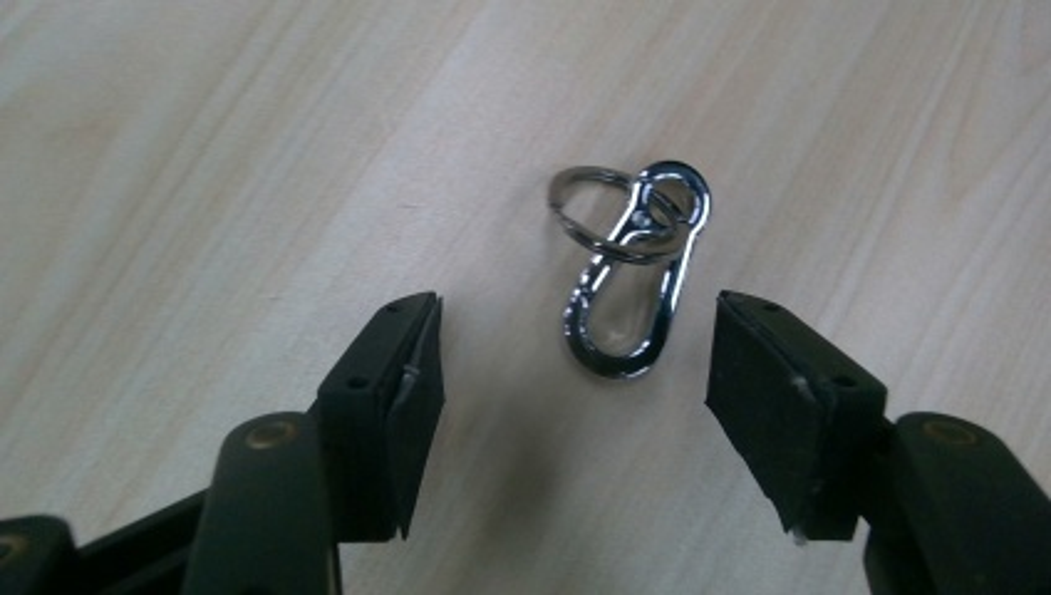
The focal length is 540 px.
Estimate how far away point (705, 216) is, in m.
0.123
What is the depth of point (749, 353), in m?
0.085
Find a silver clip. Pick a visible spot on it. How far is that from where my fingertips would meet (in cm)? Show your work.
Where the fingertips would meet: at (571, 333), depth ≈ 11.4 cm
Silver clip: at (648, 241), depth ≈ 11.9 cm
Ahead = object depth - fingertip depth = 11.9 - 11.4 = 0.5 cm
Right of the fingertips ≈ 1.8 cm
Down from the fingertips ≈ -2.0 cm
Straight-line distance = sqrt(ahead^2 + right^2 + down^2) = sqrt(0.5^2 + 1.8^2 + (-2.0)^2) = 2.7 cm
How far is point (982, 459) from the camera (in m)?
0.060
